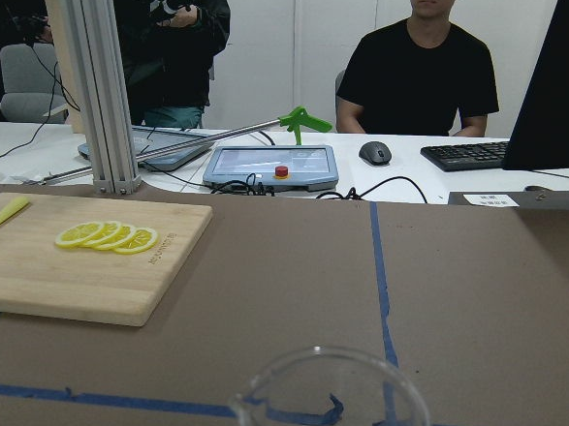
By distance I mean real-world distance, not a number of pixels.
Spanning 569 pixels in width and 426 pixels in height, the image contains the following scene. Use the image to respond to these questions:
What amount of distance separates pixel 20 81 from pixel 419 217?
2449mm

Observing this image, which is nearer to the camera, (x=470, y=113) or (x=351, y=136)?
(x=351, y=136)

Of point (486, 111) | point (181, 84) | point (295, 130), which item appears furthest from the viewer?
point (181, 84)

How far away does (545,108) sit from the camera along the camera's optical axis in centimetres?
65.9

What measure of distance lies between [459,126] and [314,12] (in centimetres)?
113.6

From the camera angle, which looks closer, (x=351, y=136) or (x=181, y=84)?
(x=351, y=136)

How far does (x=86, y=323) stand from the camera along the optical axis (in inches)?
17.58

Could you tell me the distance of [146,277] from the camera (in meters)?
0.49

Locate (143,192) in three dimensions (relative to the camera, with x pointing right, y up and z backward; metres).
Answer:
(-0.219, 0.033, -0.699)

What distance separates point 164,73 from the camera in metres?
1.60

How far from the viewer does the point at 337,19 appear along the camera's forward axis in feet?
7.67

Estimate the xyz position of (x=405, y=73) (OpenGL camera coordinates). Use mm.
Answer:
(408, 472, -1503)

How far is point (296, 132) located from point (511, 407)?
3.020 ft

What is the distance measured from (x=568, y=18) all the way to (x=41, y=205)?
764mm

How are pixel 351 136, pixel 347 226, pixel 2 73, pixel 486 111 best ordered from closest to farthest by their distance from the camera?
pixel 347 226 → pixel 351 136 → pixel 486 111 → pixel 2 73

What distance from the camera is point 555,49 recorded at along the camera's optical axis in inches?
23.89

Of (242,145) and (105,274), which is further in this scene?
(242,145)

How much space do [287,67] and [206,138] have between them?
1548 mm

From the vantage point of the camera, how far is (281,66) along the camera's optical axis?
2480 mm

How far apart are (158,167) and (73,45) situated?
1.531ft

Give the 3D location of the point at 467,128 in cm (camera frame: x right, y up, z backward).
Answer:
(63.7, 29.5, -155.3)

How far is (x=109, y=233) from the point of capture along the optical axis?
0.55 m

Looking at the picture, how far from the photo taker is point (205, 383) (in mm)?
380
